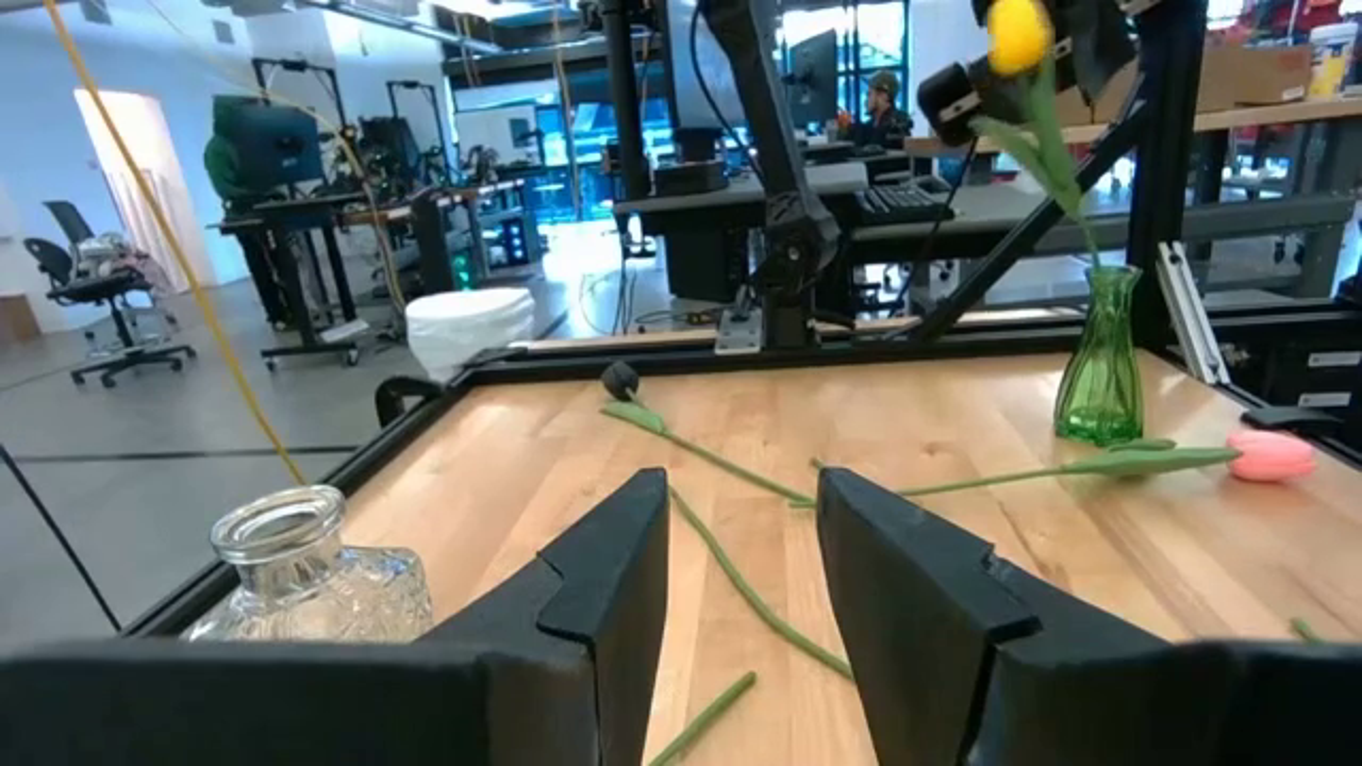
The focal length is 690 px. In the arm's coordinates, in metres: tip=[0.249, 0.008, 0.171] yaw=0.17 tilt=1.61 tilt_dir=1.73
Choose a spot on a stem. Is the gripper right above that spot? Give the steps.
Stem: at (773, 620)
Going straight down, the gripper lands: below the picture
Offset right in the picture ~ 0.017 m
Offset up in the picture ~ 0.211 m
Picture right, in the arm's axes = (cos(yaw), sin(yaw)) = (cos(0.17), sin(0.17)) = (0.986, 0.169)
Picture up, in the arm's axes = (-sin(yaw), cos(yaw)) = (-0.169, 0.986)
Move = offset right * picture right + offset up * picture up = 0.017 * (0.986, 0.169) + 0.211 * (-0.169, 0.986) = (-0.019, 0.211) m
Target = tip + move = (0.249, 0.008) + (-0.019, 0.211) = (0.230, 0.219) m
Length of the move = sqrt((-0.019)**2 + 0.211**2) = 0.212 m
Lined up (within 0.02 m)? 0.212 >= 0.02, so no
